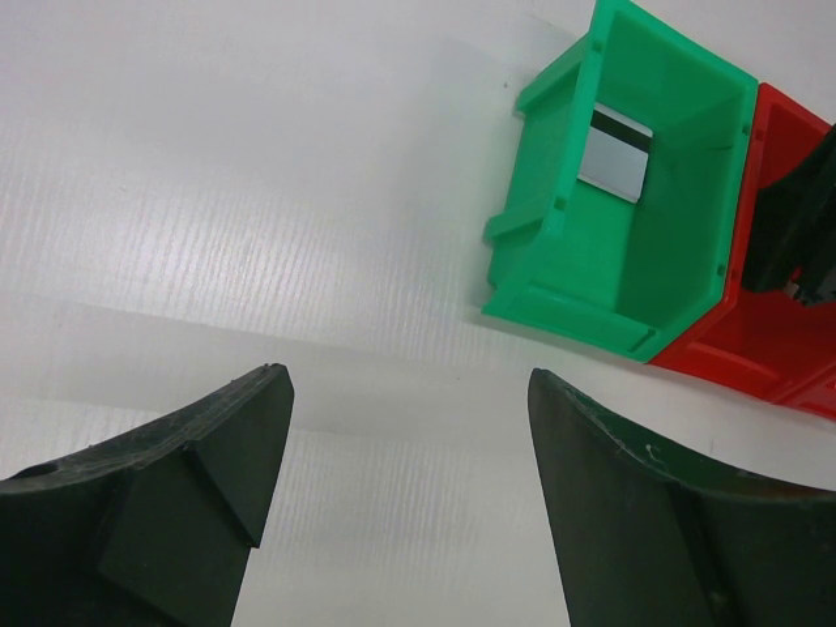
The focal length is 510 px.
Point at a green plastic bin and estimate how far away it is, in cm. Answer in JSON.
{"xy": [610, 273], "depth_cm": 35.2}
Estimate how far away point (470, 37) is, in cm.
32.8
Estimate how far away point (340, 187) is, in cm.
29.6
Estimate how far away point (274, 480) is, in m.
0.134
